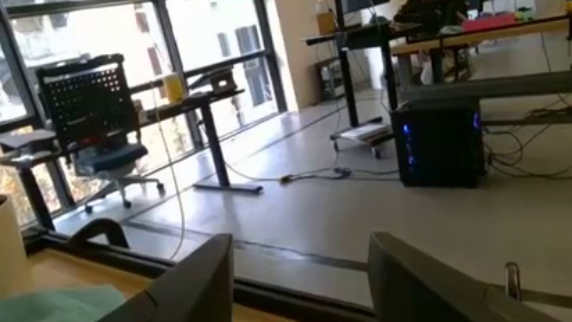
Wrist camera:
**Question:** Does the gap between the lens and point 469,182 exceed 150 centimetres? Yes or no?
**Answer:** Yes

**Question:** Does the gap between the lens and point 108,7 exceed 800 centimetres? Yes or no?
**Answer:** No

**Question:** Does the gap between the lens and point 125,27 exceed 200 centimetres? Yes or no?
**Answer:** Yes

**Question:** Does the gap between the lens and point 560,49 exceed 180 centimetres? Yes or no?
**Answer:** Yes

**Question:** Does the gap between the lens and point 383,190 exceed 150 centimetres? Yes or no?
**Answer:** Yes

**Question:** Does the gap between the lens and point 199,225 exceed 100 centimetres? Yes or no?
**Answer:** Yes

